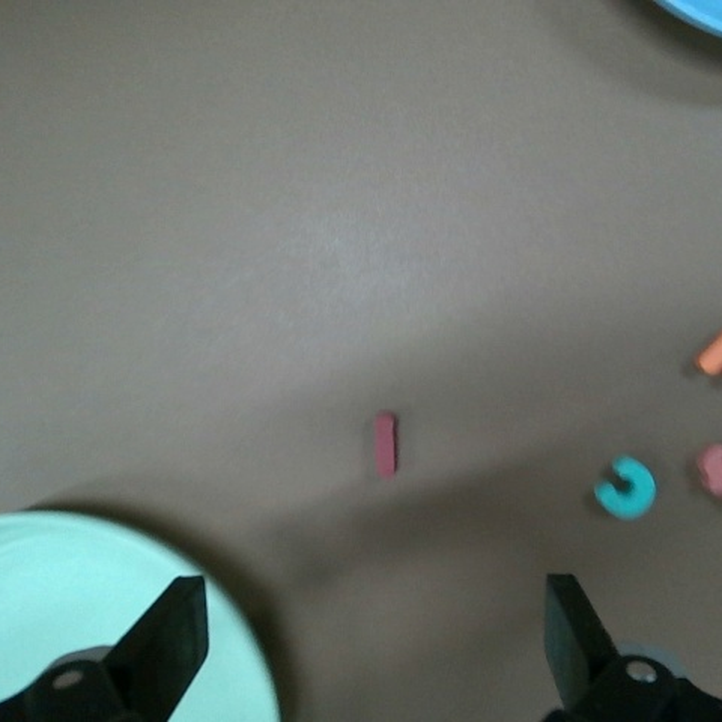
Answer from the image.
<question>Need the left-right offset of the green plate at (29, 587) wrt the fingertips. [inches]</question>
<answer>6.5 in to the left</answer>
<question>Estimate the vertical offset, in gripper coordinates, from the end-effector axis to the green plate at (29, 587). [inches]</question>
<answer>1.8 in down</answer>
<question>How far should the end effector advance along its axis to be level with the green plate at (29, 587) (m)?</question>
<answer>approximately 0.093 m</answer>
